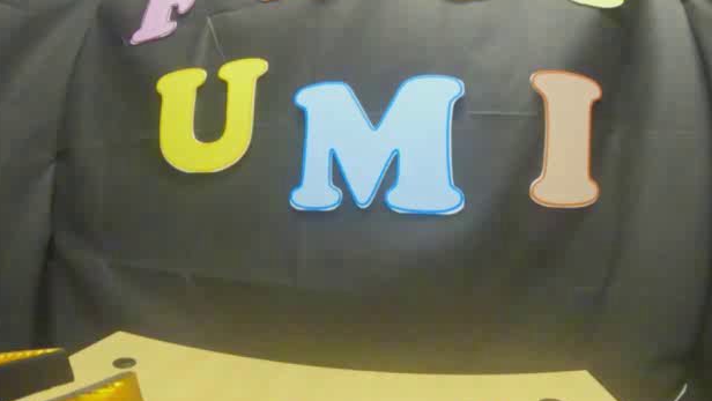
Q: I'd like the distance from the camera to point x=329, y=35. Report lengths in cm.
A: 75.2 cm.
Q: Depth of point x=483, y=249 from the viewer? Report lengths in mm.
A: 640 mm.
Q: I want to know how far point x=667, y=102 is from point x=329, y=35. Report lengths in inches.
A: 29.5 in.
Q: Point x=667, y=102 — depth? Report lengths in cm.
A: 55.4 cm.
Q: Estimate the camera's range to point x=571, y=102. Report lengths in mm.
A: 600 mm.
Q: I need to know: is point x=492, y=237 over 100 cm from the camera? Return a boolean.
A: False
